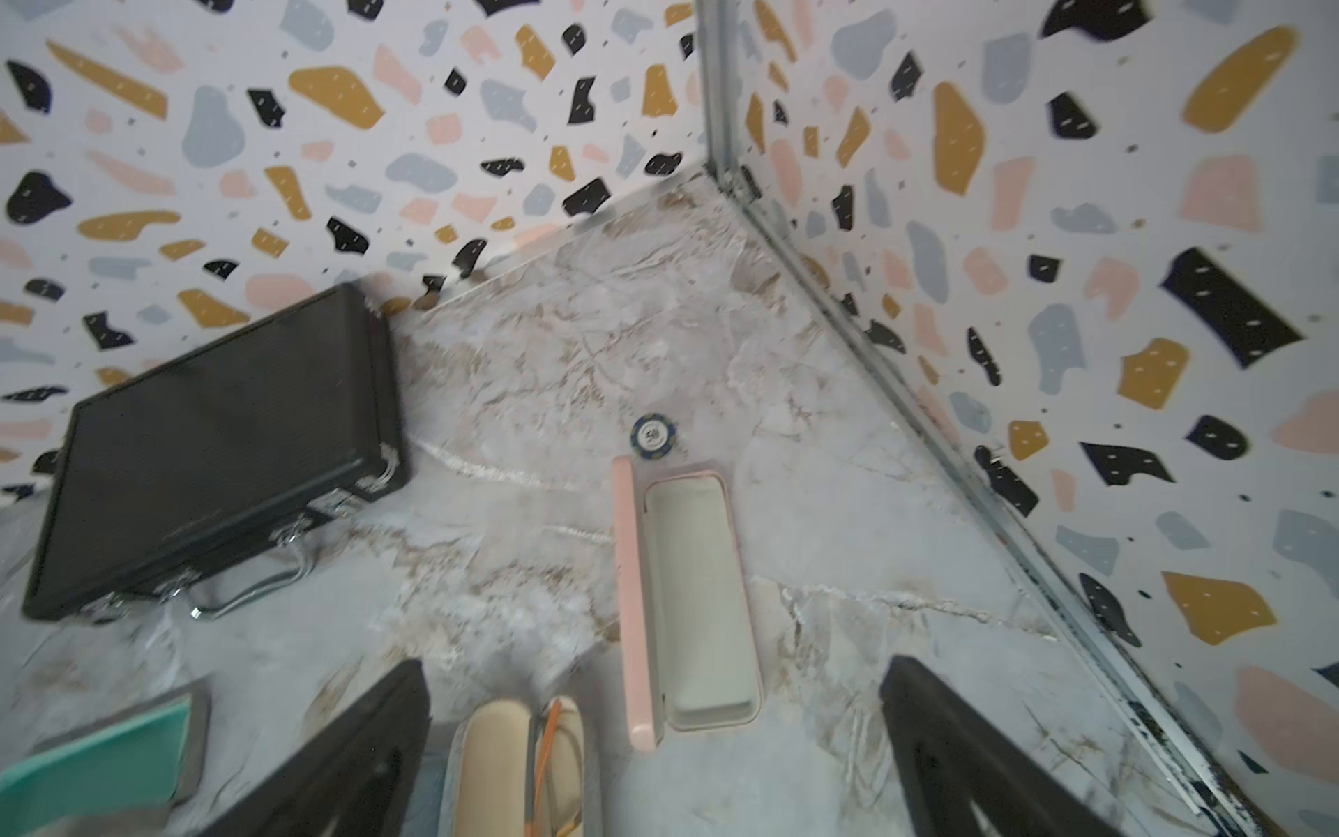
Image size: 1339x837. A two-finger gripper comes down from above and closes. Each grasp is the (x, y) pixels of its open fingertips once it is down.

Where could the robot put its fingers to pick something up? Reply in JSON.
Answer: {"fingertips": [[613, 596], [667, 589]]}

